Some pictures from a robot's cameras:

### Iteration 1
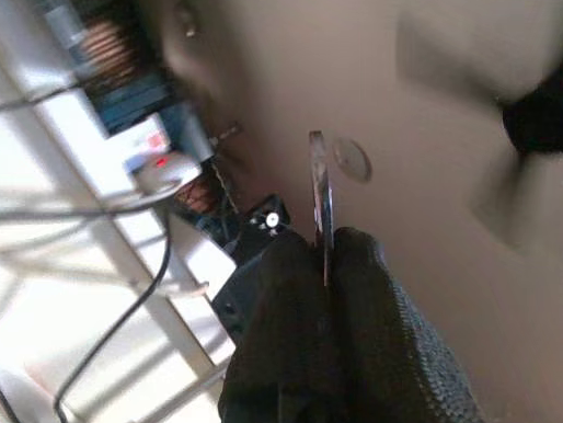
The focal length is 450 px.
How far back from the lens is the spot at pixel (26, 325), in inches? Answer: Approx. 18.4 in.

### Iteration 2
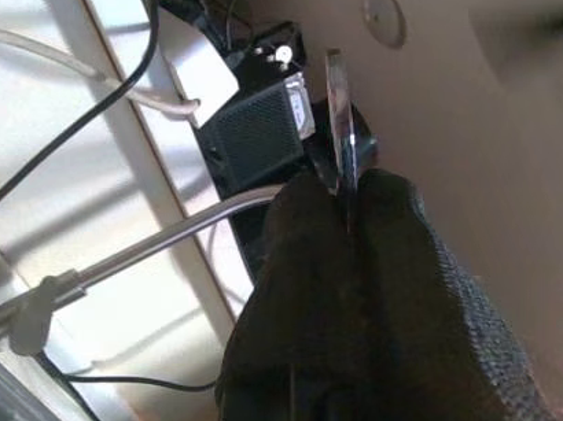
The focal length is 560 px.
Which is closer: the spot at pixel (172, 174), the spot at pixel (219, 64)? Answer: The spot at pixel (219, 64).
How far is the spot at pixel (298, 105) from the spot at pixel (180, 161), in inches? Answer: Approx. 8.9 in.
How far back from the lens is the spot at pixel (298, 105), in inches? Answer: Approx. 27.2 in.

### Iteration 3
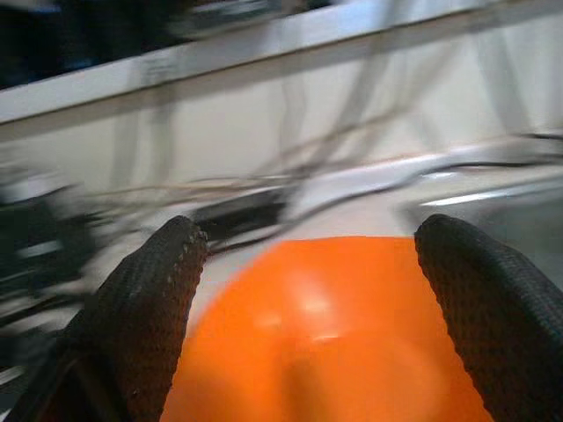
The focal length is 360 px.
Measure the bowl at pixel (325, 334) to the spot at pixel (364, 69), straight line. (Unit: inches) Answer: Approx. 12.8 in.
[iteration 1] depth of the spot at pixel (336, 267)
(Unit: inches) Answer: Approx. 3.2 in.
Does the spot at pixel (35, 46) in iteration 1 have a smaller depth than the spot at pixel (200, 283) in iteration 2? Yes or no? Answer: Yes.

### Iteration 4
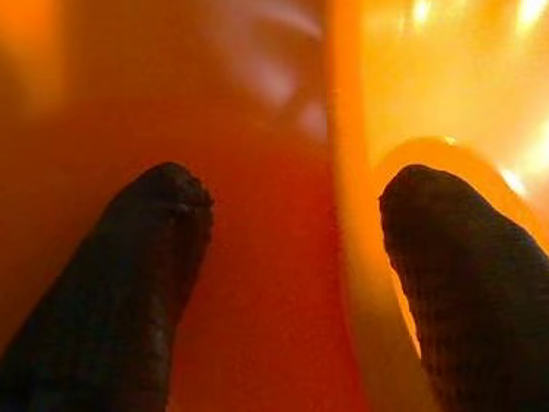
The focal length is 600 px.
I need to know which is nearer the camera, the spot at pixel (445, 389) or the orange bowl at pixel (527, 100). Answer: The spot at pixel (445, 389).
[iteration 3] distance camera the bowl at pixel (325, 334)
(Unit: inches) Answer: Approx. 10.4 in.
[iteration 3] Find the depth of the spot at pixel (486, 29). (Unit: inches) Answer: Approx. 16.4 in.
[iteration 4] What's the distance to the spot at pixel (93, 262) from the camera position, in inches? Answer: Approx. 2.8 in.
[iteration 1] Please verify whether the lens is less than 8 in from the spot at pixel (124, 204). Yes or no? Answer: No.
